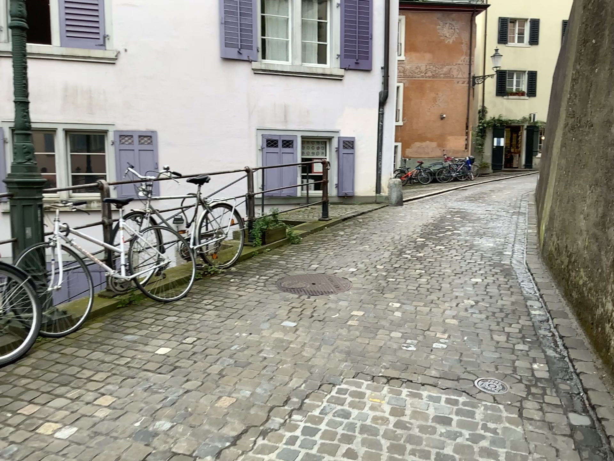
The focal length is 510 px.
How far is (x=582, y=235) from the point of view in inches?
145

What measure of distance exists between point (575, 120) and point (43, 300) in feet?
13.9

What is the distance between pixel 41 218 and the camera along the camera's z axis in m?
3.53

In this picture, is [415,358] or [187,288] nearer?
[415,358]

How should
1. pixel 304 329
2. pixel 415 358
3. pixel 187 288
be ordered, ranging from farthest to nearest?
pixel 187 288
pixel 304 329
pixel 415 358

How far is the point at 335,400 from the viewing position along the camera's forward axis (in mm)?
2680

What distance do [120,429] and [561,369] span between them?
97.0 inches

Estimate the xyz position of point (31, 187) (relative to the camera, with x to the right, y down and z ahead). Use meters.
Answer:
(-1.84, -0.30, 3.47)

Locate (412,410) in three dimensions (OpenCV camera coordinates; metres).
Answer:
(0.56, 0.91, 2.60)

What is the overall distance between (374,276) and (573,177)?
192 centimetres

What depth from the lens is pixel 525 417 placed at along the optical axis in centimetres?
253

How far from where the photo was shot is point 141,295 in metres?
4.33

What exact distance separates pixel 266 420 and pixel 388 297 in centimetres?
207

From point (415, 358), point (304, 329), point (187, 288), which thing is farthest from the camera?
point (187, 288)

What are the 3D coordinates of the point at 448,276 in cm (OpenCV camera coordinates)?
(142, 44, 494)

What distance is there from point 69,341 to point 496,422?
2661 mm

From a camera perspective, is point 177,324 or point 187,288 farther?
point 187,288

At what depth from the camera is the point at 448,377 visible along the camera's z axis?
294 cm

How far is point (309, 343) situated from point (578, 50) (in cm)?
309

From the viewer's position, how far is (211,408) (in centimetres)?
261

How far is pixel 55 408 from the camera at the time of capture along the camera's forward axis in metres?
2.58

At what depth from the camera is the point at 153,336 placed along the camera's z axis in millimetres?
3500
